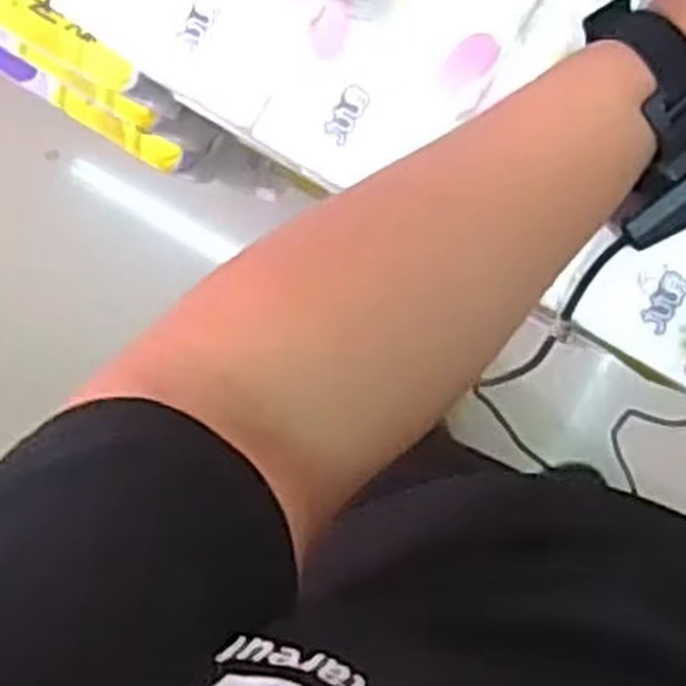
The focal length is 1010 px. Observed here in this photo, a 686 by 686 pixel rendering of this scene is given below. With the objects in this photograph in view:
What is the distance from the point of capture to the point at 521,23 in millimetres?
489

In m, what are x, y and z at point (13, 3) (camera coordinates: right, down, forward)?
(-0.195, -0.200, 0.572)

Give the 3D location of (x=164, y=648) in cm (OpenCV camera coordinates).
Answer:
(-4.2, 7.1, 25.1)

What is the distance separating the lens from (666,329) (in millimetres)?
502

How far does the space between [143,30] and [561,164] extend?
0.25m

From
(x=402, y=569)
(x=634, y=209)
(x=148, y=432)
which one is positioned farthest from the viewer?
(x=634, y=209)

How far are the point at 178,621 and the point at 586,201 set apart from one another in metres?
0.23

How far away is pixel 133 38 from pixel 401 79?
0.497ft

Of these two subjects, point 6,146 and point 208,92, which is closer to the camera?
point 208,92

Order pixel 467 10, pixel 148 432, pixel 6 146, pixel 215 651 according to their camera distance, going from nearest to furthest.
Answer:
pixel 215 651 → pixel 148 432 → pixel 467 10 → pixel 6 146

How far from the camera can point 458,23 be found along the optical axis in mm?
487

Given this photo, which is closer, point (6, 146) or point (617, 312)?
point (617, 312)

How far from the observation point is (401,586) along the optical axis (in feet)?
1.13

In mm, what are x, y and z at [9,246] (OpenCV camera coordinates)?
(-478, -139, 1432)

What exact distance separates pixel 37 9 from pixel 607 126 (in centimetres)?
35.3

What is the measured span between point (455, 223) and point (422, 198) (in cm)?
1.6

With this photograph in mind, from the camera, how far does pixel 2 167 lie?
1400mm

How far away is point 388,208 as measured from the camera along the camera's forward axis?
0.37 m

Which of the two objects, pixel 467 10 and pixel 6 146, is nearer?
pixel 467 10

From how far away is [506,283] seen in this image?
39.4 cm

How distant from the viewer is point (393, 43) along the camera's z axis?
49.0 centimetres

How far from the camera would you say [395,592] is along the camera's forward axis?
0.34m

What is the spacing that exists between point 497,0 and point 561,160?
0.454ft
